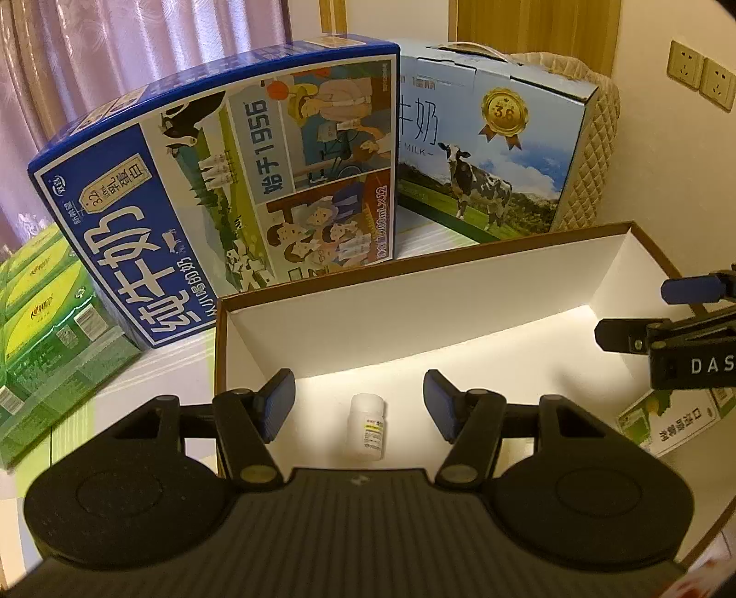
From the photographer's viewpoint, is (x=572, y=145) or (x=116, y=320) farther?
(x=116, y=320)

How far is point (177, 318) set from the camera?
0.965ft

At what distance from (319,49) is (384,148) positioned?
9.9 centimetres

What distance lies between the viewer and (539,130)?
0.812ft

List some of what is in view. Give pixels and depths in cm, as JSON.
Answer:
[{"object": "open cardboard box", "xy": [413, 313], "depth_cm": 24.5}]

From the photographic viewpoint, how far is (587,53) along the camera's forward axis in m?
0.441

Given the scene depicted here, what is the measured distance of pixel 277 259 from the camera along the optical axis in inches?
11.83

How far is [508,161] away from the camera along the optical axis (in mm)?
291

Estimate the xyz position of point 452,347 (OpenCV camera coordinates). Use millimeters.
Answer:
(82, 48, 297)

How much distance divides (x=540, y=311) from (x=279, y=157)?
264mm

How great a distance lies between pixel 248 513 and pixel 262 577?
0.047ft

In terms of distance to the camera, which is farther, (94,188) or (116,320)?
(116,320)

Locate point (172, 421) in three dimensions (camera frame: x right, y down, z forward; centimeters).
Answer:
(-4.8, 3.3, 7.5)

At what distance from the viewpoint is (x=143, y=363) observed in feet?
0.968

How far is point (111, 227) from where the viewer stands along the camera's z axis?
0.202 metres

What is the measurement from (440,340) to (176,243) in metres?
0.230

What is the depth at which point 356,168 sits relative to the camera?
0.266m
